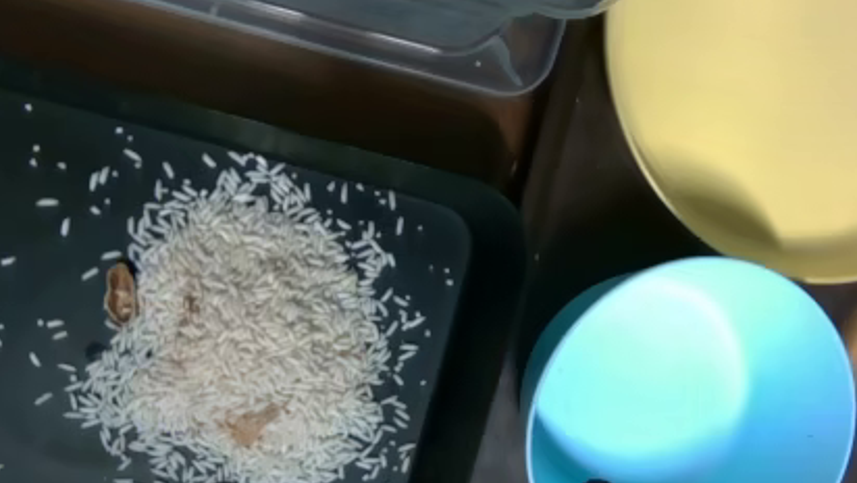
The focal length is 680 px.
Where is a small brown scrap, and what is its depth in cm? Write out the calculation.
Pixel: (119, 304)
Edges: (122, 263), (122, 323)
Apparent size = 323 - 263 = 60 px
True size ~ 2.2 cm
Depth = focal length * true size / apparent size = 680 * 2.2 / 60 = 24.9 cm
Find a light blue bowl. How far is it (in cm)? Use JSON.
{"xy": [693, 394], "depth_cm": 27.3}
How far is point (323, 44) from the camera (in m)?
0.238
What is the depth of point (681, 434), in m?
0.274
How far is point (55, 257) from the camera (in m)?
0.236
